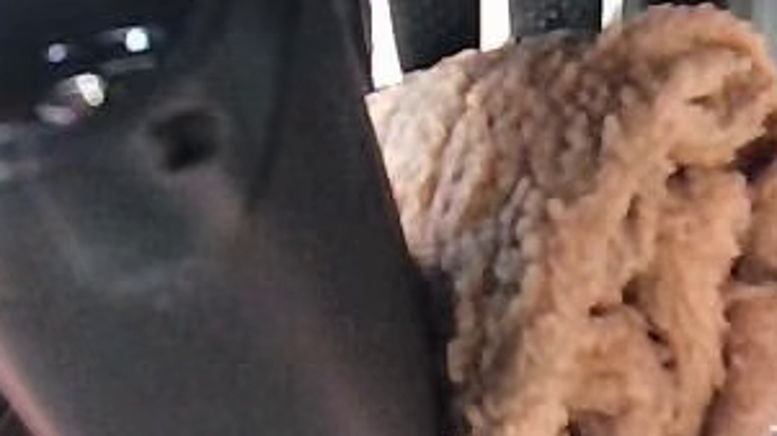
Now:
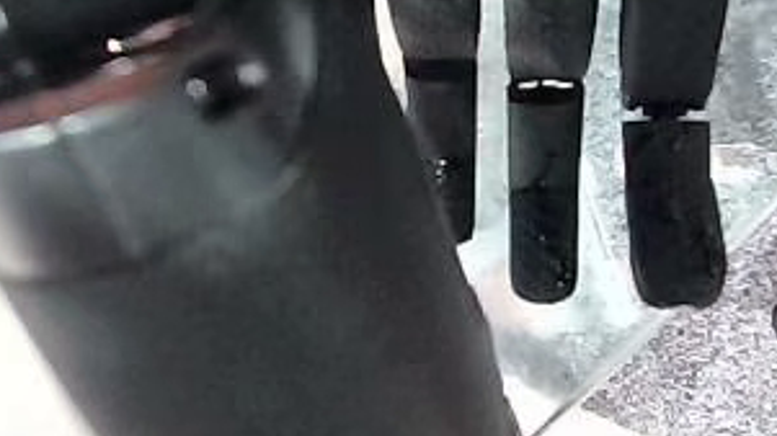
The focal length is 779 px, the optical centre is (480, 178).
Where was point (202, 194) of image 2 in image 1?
moved
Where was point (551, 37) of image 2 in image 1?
moved
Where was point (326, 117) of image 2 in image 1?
on the gripper
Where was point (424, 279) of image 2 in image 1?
on the gripper
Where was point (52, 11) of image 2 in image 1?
on the gripper
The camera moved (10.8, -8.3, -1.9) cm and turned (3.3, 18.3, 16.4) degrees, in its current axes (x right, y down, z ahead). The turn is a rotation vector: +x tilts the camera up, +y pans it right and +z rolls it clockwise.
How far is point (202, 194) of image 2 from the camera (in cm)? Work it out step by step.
Match in image 1: it moved, so can't triangulate
Depth ≈ 5.5 cm
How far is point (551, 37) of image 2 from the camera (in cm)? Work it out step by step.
Match in image 1: it moved, so can't triangulate
Depth ≈ 14.4 cm
